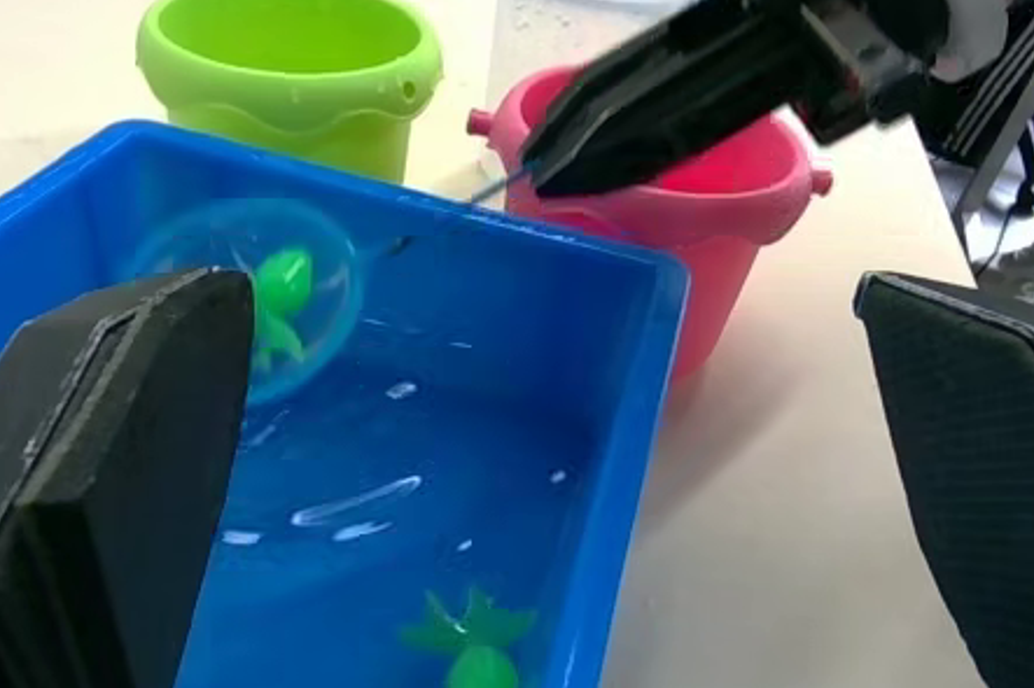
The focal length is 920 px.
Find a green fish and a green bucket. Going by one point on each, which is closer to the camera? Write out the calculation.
Green fish: at (479, 675), depth ~ 21.8 cm
Green bucket: at (292, 92), depth ~ 28.4 cm
Depths: 21.8 < 28.4
Closer: green fish
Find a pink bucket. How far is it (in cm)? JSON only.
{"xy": [745, 218], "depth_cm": 22.1}
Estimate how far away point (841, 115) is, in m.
0.216
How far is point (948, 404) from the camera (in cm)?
8.2
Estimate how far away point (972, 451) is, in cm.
7.8
